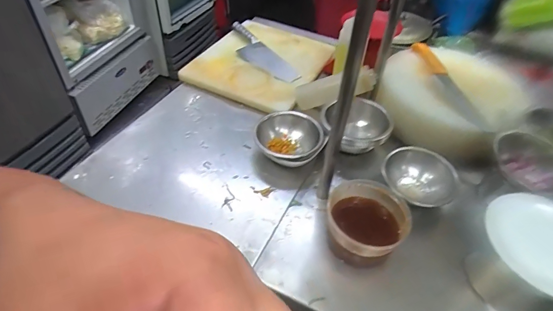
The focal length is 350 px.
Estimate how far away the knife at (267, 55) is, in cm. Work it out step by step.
Opposite edges: (232, 25), (298, 79)
True size across the view: about 26.3 cm
Size in the image = sqrt((298 - 232)^2 + (79 - 25)^2) = 85 px
Distance = focal length * true size / size in the image = 350 * 26.3 / 85 = 108.3 cm
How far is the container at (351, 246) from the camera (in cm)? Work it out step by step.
Opposite edges: (367, 179), (367, 267)
True size across the view: about 16.5 cm
Size in the image = 267 - 179 = 88 px
Distance = focal length * true size / size in the image = 350 * 16.5 / 88 = 65.6 cm
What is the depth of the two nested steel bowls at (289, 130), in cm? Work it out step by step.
Opposite edges: (254, 139), (327, 139)
True size across the view: about 16.8 cm
Size in the image = 327 - 254 = 73 px
Distance = focal length * true size / size in the image = 350 * 16.8 / 73 = 80.5 cm
